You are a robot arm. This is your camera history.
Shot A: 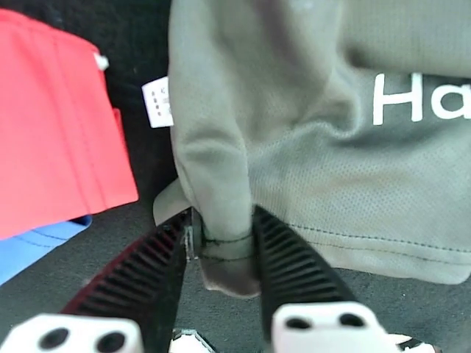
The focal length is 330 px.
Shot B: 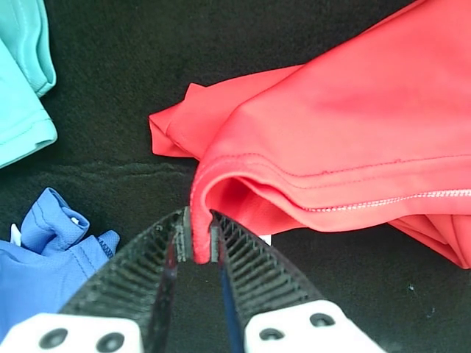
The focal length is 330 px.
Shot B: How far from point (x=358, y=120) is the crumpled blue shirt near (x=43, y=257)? 206mm
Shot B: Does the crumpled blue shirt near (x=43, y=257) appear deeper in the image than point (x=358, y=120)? yes
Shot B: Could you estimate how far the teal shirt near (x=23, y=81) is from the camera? 207mm
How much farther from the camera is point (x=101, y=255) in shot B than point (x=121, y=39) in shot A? 105mm
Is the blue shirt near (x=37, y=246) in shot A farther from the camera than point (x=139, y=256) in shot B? yes
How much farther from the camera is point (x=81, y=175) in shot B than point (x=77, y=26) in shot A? 127mm
